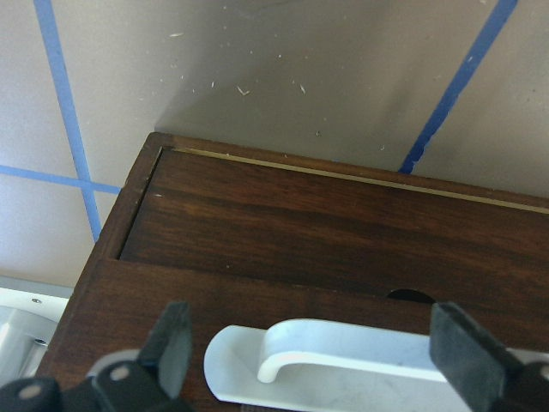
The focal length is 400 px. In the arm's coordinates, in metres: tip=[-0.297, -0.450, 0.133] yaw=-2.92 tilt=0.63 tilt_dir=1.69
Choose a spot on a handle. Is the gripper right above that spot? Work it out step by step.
Handle: pixel (313, 344)
Spot straight below the gripper: (310, 302)
Offset right in the picture ≈ 0.002 m
Offset up in the picture ≈ 0.003 m
Picture right, in the arm's axes = (cos(yaw), sin(yaw)) = (cos(-2.92), sin(-2.92)) = (-0.976, -0.220)
Picture up, in the arm's axes = (-sin(yaw), cos(yaw)) = (0.220, -0.976)
Move = offset right × picture right + offset up × picture up = 0.002 × (-0.976, -0.220) + 0.003 × (0.220, -0.976) = (-0.001, -0.003) m
Goal = tip + move = (-0.297, -0.450) + (-0.001, -0.003) = (-0.298, -0.453) m
Length of the move = √((-0.001)² + (-0.003)²) = 0.003 m
Lined up (within 0.02 m)? 0.003 < 0.02, so yes
